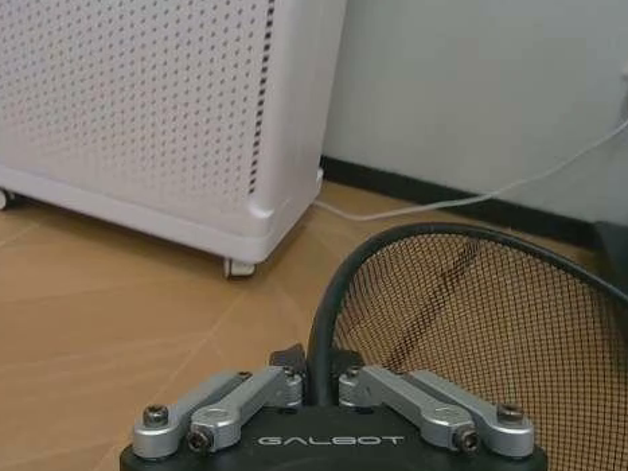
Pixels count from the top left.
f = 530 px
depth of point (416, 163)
1190 millimeters.
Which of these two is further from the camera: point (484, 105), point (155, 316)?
Point (484, 105).
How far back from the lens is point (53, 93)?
761 millimeters.
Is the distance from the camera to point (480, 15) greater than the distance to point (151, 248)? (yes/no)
Yes.
